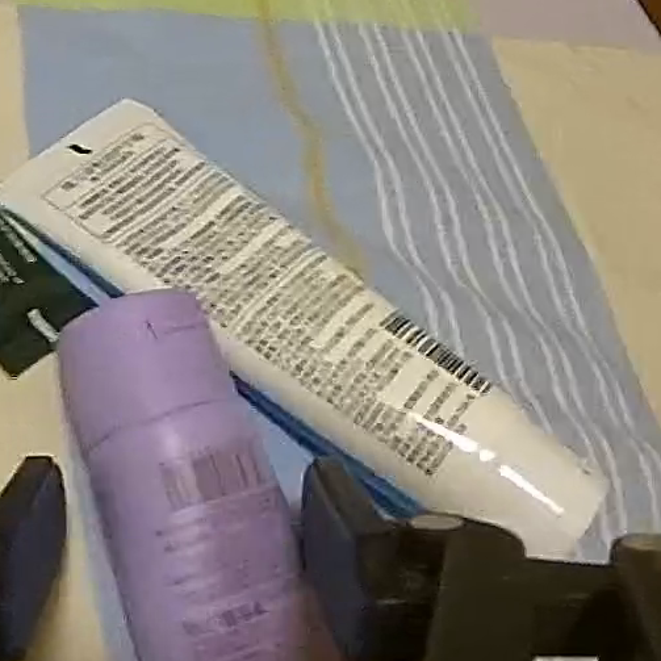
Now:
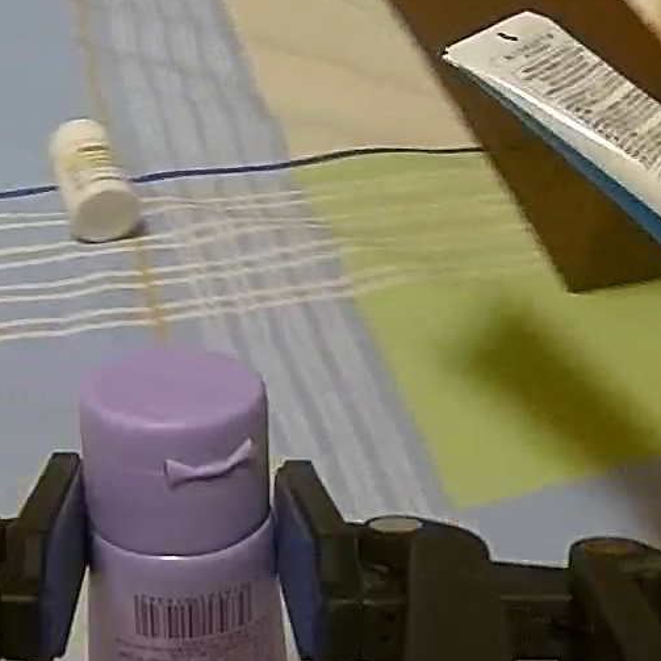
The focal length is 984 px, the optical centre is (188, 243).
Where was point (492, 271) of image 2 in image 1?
out of view
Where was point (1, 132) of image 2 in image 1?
hidden
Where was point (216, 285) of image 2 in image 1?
out of view
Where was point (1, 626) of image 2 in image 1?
on the gripper
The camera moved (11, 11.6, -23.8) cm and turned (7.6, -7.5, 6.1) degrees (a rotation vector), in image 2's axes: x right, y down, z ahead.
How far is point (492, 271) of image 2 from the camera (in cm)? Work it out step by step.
Same point in image 1: out of view, so can't triangulate
Estimated depth: about 37.2 cm
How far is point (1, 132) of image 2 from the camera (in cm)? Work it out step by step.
Same point in image 1: hidden, so can't triangulate
Estimated depth: about 40.4 cm
